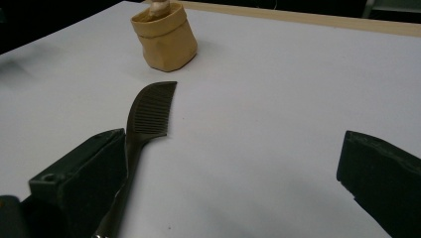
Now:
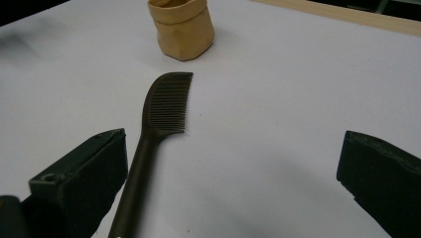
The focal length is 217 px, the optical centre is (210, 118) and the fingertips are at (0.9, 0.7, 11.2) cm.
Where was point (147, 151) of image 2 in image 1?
[131, 155]
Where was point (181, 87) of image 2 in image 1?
[165, 95]
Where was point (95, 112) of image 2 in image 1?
[84, 123]
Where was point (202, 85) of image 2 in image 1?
[185, 92]
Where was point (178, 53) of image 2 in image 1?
[162, 64]
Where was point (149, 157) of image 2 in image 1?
[133, 159]
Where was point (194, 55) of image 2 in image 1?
[178, 65]
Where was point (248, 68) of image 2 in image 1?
[230, 74]
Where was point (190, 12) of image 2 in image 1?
[170, 25]
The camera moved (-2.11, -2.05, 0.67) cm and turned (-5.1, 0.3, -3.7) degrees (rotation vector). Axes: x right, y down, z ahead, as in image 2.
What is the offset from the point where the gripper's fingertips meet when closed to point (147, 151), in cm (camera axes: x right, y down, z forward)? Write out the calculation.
In image 1: (131, 155)
Lens distortion: small
Without the rotation = (131, 155) rotated by (5.1, -0.3, 3.7) degrees = (129, 130)
Disparity in y = 130 - 151 = -21 px
Pixels from centre = 130 - 118 = 12 px
Depth = (focal length * move down - pixels from centre * move ahead) / disparity = (217 * (-2.05) - 12 * 0.67) / (-21) = (-444.85 - 8.04) / (-21) = -452.89 / (-21) = 21.6 cm
Right of the camera = (x - centre x) * depth / focal length = (147 - 210) * 21.6 / 217 = -6.3 cm
Down from the camera = (y - centre y) * depth / focal length = (151 - 118) * 21.6 / 217 = 3.3 cm
Offset = (right, down, depth) - fingertips = (-6.3, 3.3, 21.6) - (0.9, 0.7, 11.2) = (-7.2, 2.6, 10.4) cm
Between the fingers? no
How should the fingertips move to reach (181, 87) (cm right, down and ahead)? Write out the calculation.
In image 1: (165, 95)
Lens distortion: small
Without the rotation = (165, 95) rotated by (5.1, -0.3, 3.7) degrees = (165, 72)
Disparity in x = 165 - 181 = -16 px
Pixels from centre = 165 - 210 = -45 px
Depth = (focal length * move right - pixels from centre * move ahead) / disparity = (217 * (-2.11) - (-45) * 0.67) / (-16) = (-457.87 - (-30.15)) / (-16) = -427.72 / (-16) = 26.7 cm
Right of the camera = (x - centre x) * depth / focal length = (181 - 210) * 26.7 / 217 = -3.6 cm
Down from the camera = (y - centre y) * depth / focal length = (87 - 118) * 26.7 / 217 = -3.8 cm
Offset = (right, down, depth) - fingertips = (-3.6, -3.8, 26.7) - (0.9, 0.7, 11.2) = (-4.5, -4.5, 15.5) cm
Between the fingers? no
